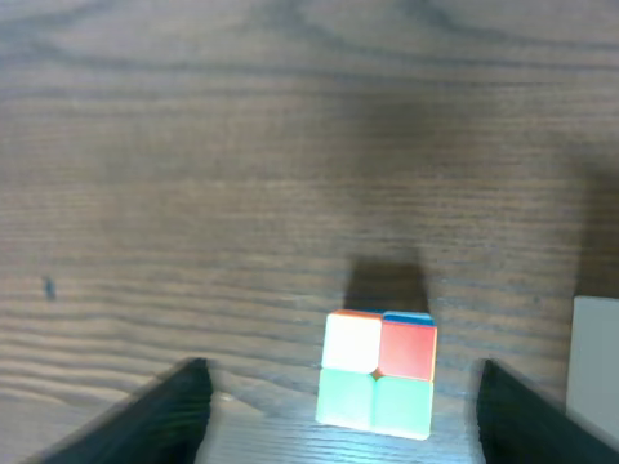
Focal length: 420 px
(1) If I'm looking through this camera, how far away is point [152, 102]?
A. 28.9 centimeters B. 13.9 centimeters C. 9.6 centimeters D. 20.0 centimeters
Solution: A
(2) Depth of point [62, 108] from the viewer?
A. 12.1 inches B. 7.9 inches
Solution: A
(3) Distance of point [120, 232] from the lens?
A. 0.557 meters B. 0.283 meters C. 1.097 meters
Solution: B
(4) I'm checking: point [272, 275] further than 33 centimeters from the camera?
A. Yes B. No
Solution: B
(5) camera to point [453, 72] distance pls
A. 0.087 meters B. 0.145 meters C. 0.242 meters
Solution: C
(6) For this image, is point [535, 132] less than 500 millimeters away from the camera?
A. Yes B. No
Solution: A
